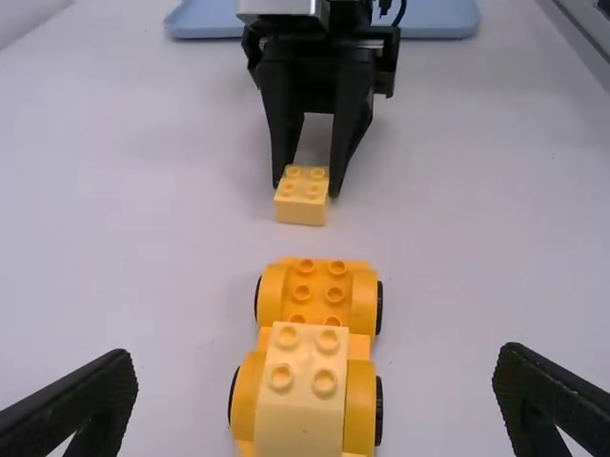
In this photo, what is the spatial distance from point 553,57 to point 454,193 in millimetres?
247

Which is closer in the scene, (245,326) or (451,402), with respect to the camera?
(451,402)

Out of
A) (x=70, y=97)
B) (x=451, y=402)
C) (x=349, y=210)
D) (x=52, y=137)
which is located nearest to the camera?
(x=451, y=402)

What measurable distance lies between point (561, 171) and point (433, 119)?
0.107 meters

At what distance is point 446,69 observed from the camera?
1.226 feet

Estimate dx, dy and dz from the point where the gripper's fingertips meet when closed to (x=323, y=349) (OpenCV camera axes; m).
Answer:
(0.004, 0.012, 0.051)

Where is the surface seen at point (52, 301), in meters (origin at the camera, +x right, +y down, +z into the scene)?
(-0.152, 0.040, 0.215)

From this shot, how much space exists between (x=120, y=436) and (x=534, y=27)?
539 mm

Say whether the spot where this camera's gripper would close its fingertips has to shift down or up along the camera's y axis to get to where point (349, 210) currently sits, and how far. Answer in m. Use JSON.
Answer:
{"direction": "up", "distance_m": 0.049}

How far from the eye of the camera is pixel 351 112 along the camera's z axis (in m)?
0.230

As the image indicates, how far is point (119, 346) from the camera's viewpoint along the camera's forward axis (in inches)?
7.66

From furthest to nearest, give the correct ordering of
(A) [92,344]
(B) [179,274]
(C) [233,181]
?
(C) [233,181]
(B) [179,274]
(A) [92,344]

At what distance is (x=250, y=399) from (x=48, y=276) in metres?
0.166

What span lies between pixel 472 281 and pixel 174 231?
0.617 ft

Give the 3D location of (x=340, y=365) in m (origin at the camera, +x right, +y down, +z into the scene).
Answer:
(0.011, 0.051, 0.144)

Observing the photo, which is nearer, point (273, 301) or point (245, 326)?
point (273, 301)

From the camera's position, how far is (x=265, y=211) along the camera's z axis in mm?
255

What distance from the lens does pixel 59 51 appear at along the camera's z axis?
1.494ft

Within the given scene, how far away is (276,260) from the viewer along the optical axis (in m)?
0.227

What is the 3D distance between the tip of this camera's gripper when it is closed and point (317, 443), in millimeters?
56

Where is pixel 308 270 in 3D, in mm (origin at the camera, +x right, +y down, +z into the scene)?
(-3, 20, 191)

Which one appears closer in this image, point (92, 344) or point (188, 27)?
point (92, 344)

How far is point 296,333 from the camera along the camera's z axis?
0.496ft

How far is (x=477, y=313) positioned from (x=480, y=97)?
228 mm

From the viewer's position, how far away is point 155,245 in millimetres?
239

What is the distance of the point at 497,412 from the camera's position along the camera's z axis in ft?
0.544

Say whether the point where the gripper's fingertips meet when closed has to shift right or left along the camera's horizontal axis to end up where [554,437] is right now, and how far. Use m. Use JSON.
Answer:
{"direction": "right", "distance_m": 0.052}
